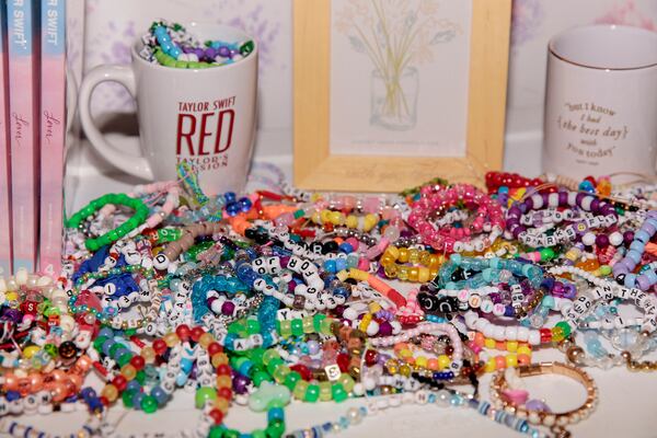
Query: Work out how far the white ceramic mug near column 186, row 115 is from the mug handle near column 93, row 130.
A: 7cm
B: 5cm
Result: A
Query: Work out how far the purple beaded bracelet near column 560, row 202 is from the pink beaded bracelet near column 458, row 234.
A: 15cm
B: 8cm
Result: B
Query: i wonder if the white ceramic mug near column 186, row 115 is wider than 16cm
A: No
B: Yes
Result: A
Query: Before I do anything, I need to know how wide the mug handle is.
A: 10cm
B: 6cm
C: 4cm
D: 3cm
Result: C
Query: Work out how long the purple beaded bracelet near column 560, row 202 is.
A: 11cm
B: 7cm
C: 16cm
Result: B
